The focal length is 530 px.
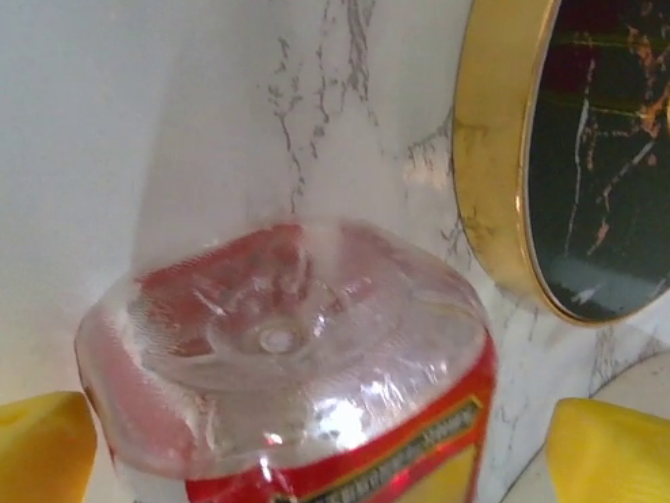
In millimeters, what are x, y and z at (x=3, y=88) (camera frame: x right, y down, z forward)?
(-49, -24, 75)

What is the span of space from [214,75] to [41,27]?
1.10 inches

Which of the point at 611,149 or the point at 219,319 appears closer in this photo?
the point at 219,319

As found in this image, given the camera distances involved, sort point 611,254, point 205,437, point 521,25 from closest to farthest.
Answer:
point 205,437
point 521,25
point 611,254

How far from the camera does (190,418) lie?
6.3 centimetres

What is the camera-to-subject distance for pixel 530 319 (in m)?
0.188

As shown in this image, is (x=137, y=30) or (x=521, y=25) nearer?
(x=137, y=30)

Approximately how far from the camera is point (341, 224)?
121mm

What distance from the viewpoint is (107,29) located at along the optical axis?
8.0 centimetres

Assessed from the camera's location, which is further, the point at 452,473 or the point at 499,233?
the point at 499,233

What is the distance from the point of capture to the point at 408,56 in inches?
4.54

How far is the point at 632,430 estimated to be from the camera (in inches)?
3.10

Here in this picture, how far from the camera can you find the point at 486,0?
0.383ft

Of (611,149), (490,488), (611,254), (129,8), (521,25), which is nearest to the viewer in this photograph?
(129,8)

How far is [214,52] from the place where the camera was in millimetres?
91

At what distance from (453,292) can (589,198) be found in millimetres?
78

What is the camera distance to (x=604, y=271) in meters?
0.160

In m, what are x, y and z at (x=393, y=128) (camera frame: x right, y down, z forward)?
(0.013, -0.028, 0.120)

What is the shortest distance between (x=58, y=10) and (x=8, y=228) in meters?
0.034

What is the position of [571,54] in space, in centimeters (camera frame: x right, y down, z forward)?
(5.1, -4.2, 11.5)

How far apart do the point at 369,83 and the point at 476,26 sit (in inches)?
1.15

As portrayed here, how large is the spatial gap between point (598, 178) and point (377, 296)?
0.090 meters
